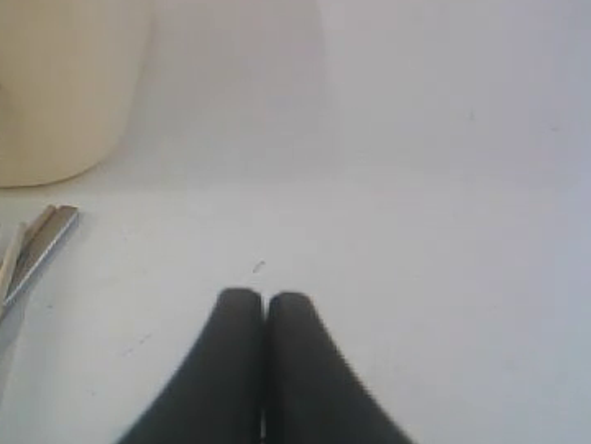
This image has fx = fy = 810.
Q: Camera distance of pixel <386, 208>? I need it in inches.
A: Around 14.6 in.
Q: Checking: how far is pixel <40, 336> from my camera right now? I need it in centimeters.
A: It's roughly 32.0 cm from the lens.
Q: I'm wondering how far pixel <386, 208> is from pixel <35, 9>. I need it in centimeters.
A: roughly 17.5 cm
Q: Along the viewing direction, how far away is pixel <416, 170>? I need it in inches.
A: Somewhere near 15.4 in.
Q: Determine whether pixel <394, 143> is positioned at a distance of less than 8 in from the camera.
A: No.
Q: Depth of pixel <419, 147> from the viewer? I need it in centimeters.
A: Pixel <419, 147> sits about 40.4 cm away.
